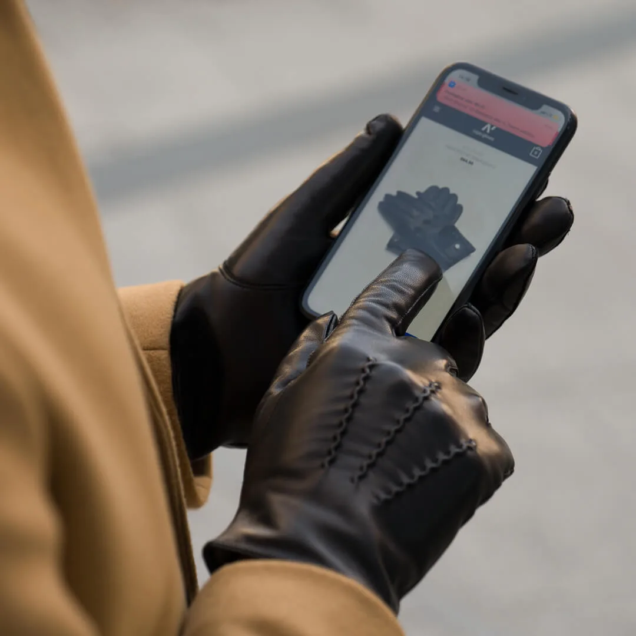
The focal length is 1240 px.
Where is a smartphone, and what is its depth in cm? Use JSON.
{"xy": [449, 191], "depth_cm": 63.2}
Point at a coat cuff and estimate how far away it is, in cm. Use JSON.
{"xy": [157, 355], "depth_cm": 59.9}
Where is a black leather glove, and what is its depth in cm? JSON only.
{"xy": [275, 284], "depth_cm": 62.4}
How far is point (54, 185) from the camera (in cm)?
40.8
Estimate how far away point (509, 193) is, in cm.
62.4
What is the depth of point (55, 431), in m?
0.374
